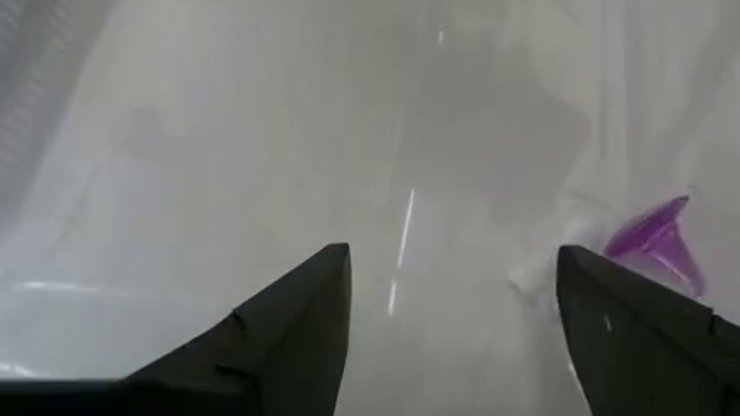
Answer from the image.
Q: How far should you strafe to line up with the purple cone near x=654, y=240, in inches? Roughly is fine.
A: For the purple cone near x=654, y=240: 2in right.
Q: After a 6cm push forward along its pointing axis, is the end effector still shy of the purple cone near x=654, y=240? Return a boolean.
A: False
